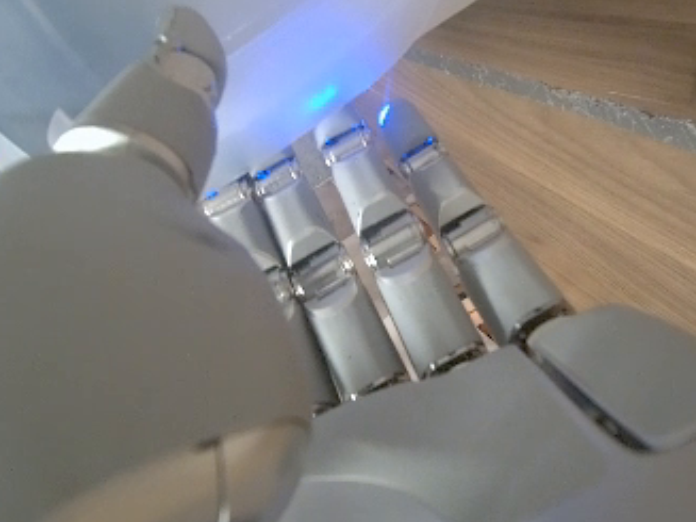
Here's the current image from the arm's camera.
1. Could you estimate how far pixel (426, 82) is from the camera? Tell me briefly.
The camera is separated from pixel (426, 82) by 545 millimeters.
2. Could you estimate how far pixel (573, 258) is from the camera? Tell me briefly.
The camera is separated from pixel (573, 258) by 449 millimeters.
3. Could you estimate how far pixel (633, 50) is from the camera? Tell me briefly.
The camera is separated from pixel (633, 50) by 265 millimeters.
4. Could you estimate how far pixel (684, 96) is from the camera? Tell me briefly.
The camera is separated from pixel (684, 96) by 251 millimeters.
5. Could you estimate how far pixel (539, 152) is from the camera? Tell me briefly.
The camera is separated from pixel (539, 152) by 408 millimeters.
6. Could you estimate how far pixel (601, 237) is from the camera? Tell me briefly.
The camera is separated from pixel (601, 237) by 390 millimeters.
